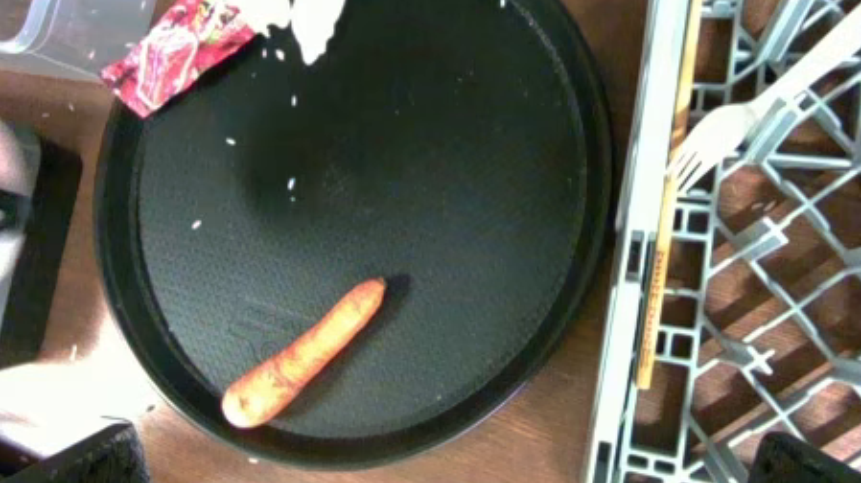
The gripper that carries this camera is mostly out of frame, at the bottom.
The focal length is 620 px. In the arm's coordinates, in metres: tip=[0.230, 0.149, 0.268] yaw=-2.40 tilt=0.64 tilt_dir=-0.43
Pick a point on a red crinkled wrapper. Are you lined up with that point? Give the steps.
Red crinkled wrapper: at (200, 33)
Going straight down, the gripper lands at: (577, 366)
Gap right in the picture ≈ -0.248 m
Gap up in the picture ≈ 0.223 m
Picture right, in the arm's axes = (cos(yaw), sin(yaw)) = (cos(-2.40), sin(-2.40)) = (-0.737, -0.675)
Picture up, in the arm's axes = (-sin(yaw), cos(yaw)) = (0.675, -0.737)
Move = gap right × picture right + gap up × picture up = -0.248 × (-0.737, -0.675) + 0.223 × (0.675, -0.737) = (0.333, 0.003) m
Target = tip + move = (0.230, 0.149) + (0.333, 0.003) = (0.563, 0.152) m
Length of the move = √(0.333² + 0.003²) = 0.333 m
Lined up (within 0.02 m)? 0.333 ≥ 0.02, so no
